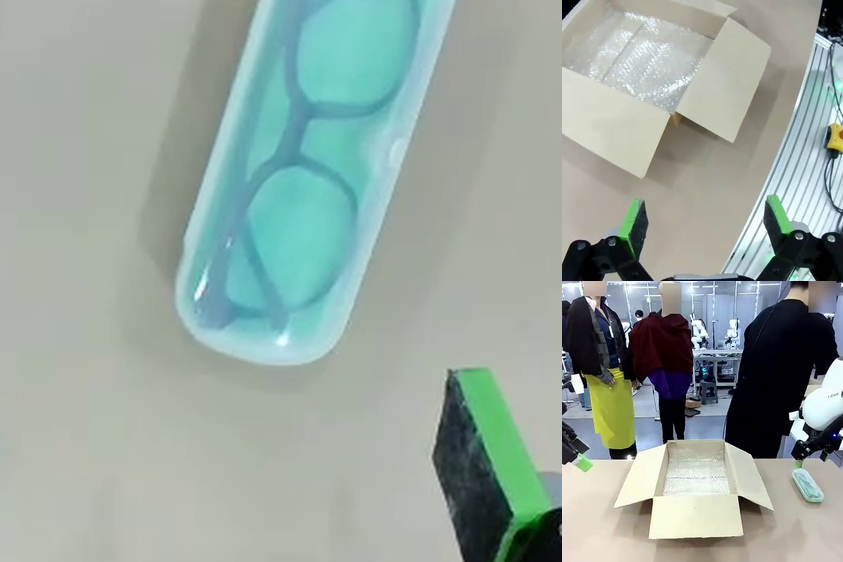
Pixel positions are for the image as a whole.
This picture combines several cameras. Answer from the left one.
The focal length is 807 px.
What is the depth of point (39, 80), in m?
0.285
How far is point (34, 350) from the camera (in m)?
0.302
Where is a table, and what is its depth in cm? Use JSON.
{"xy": [10, 306], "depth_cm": 30.0}
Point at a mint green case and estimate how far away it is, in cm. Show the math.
Location: (324, 120)
Endpoints: (228, 95), (405, 153)
Apparent span = sqrt((405 - 228)^2 + (153 - 95)^2) = 186 px
Actual span ≈ 6.3 cm
Distance = focal length * actual span / apparent span = 807 * 6.3 / 186 = 27.3 cm
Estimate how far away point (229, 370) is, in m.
0.294
